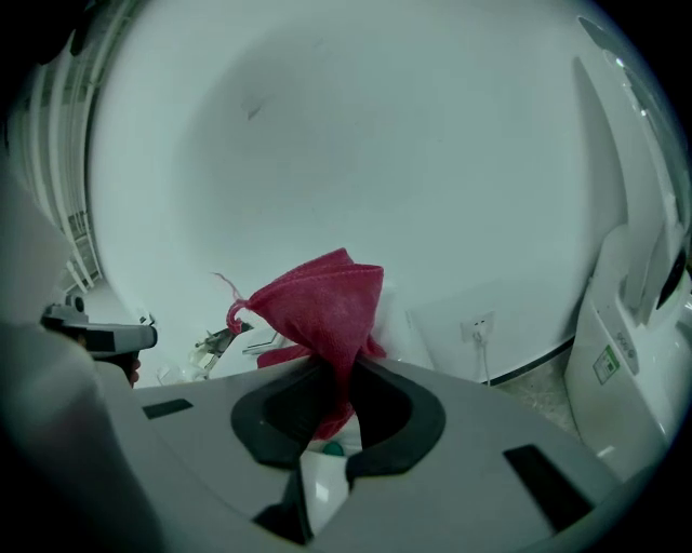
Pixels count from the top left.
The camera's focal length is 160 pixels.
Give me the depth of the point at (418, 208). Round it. 0.23 m
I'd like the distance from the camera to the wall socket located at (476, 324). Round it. 0.31 m
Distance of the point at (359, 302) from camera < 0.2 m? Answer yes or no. yes
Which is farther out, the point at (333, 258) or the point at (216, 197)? the point at (216, 197)
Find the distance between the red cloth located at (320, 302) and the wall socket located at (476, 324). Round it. 0.41 m
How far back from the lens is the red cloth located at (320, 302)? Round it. 0.08 m
